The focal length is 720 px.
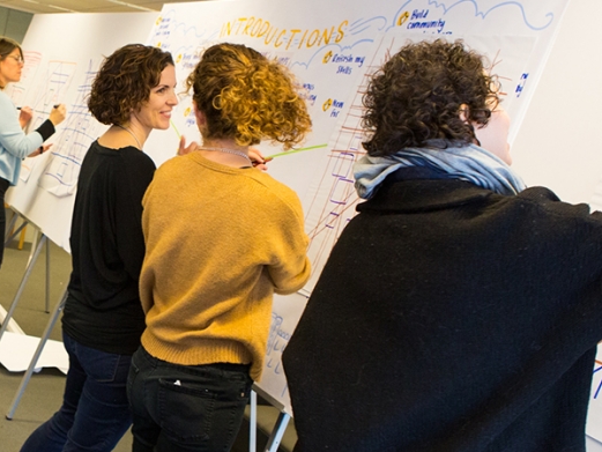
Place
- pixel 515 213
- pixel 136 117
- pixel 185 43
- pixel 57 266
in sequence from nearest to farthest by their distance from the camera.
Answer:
pixel 515 213 < pixel 136 117 < pixel 185 43 < pixel 57 266

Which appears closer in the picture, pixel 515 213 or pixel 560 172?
pixel 515 213

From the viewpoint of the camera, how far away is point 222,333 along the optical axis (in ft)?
4.30

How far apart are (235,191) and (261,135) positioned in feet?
0.45

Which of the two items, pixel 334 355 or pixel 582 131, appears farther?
pixel 582 131

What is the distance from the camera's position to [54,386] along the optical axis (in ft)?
10.8

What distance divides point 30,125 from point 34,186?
72 cm

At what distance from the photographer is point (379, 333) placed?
0.93 meters

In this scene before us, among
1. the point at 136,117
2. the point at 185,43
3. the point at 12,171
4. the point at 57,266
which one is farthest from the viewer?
the point at 57,266

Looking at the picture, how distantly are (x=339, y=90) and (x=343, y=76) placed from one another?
39 millimetres

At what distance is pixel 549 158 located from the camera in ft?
4.58

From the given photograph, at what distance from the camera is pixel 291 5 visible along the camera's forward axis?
2144 mm

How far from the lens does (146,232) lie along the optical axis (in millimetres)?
1500

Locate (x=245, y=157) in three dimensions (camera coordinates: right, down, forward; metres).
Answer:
(-0.11, -0.13, 1.38)

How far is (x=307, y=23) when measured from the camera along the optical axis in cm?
205

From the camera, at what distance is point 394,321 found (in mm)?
905

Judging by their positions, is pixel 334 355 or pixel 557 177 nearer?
pixel 334 355

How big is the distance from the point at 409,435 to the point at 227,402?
545 millimetres

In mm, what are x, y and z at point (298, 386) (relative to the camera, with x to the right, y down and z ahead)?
(-3, 227, 1019)

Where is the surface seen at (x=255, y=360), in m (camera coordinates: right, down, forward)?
(-0.09, 0.25, 1.37)

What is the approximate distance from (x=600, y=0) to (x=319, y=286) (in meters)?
0.84

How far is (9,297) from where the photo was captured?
15.0 feet

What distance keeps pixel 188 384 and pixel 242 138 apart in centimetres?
47
